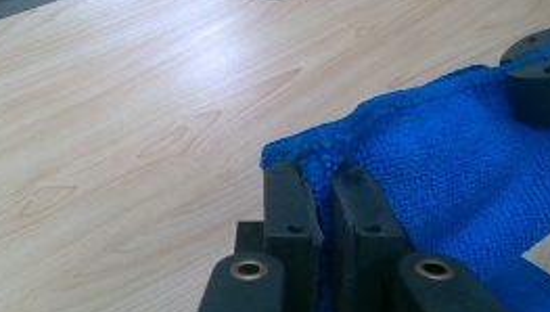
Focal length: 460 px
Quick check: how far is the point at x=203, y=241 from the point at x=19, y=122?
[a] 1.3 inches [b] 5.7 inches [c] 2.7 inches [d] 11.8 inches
b
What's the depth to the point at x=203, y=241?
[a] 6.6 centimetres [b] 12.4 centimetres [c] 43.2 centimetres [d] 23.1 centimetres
d
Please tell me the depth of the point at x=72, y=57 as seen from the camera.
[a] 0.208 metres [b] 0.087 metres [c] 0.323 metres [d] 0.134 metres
c
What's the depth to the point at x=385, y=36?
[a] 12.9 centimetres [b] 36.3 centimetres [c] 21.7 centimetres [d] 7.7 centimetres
b
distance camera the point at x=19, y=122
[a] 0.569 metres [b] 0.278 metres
b
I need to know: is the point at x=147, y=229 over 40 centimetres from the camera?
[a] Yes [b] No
b
